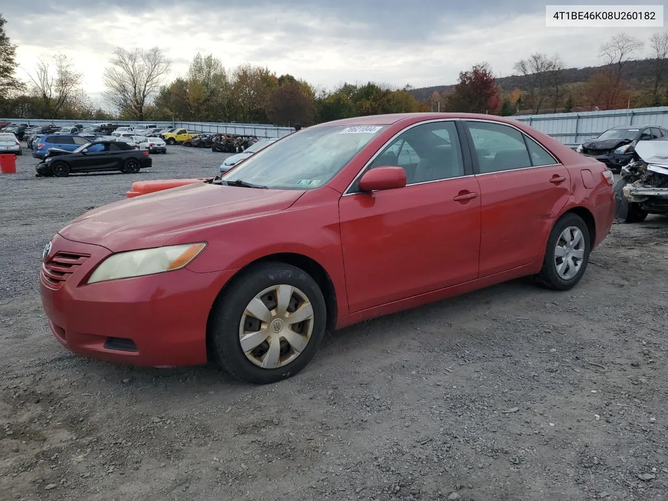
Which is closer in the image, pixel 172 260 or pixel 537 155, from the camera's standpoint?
pixel 172 260

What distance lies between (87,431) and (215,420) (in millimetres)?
658

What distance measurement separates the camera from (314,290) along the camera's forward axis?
3.20 meters

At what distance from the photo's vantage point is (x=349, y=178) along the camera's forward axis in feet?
11.3

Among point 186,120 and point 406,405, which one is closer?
point 406,405

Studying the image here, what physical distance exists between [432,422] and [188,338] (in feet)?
4.60

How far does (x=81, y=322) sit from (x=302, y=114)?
208 ft

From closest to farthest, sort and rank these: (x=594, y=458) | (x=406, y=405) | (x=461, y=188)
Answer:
(x=594, y=458), (x=406, y=405), (x=461, y=188)

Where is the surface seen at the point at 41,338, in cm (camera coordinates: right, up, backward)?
(-224, -67, -397)

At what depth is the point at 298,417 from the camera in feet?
9.25

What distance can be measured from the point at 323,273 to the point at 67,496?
5.86ft

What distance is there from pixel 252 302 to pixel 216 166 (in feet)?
79.7

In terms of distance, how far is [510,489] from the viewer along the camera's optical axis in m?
2.22

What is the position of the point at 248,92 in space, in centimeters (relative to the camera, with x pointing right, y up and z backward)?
(-1208, 2222, -7312)

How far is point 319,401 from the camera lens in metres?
2.99

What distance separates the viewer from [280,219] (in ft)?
10.2

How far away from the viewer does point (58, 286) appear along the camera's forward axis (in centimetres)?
298

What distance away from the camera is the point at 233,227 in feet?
9.77

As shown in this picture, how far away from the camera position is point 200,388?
3174 mm

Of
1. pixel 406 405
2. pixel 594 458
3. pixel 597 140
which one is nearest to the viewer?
pixel 594 458

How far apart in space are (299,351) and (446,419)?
38.1 inches

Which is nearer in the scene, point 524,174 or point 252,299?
point 252,299

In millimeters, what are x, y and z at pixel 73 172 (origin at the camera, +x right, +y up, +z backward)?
(-10497, 3142, -20922)
